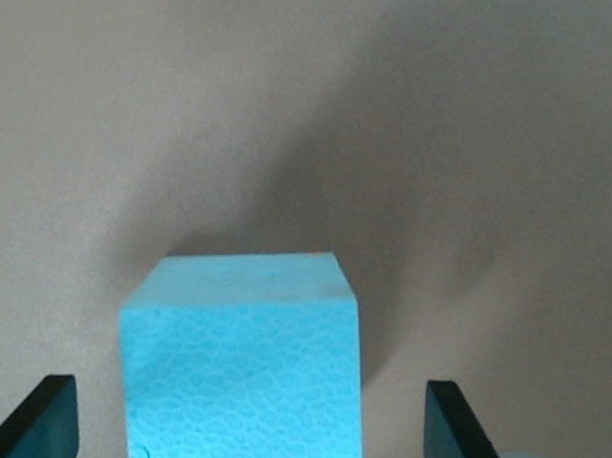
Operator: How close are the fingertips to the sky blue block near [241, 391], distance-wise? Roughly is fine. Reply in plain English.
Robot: Close to 39 mm.
